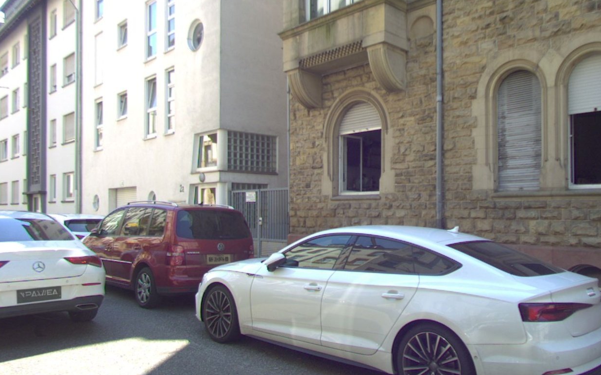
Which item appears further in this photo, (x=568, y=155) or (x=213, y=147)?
(x=213, y=147)

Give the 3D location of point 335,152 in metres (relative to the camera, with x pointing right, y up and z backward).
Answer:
(0.84, 0.79, -11.22)

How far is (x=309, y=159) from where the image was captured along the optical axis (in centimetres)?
1170

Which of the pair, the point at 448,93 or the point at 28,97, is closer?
the point at 448,93

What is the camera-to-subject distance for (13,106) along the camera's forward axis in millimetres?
32857

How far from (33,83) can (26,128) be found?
2729 mm

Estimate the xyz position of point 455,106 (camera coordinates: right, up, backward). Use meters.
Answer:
(2.87, 1.46, -8.78)

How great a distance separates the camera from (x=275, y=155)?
52.6ft

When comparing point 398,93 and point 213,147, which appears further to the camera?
point 213,147

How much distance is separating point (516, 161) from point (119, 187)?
16264 millimetres

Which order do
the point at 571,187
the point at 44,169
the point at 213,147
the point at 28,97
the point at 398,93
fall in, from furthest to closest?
the point at 28,97 → the point at 44,169 → the point at 213,147 → the point at 398,93 → the point at 571,187

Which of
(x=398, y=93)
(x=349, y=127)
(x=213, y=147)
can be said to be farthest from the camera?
(x=213, y=147)

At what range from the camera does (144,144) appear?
18.4m

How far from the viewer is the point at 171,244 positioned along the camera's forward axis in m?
7.24

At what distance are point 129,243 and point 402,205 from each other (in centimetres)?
504

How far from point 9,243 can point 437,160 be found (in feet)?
22.2

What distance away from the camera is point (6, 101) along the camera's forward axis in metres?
34.5

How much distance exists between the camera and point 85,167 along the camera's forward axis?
23.0 m

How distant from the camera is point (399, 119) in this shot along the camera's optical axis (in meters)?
9.67

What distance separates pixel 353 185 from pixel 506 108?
5.44 metres

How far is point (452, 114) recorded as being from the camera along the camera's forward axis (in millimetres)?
8780

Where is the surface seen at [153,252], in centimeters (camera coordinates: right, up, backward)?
(-220, -95, -756)

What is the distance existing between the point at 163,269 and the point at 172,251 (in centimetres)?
27
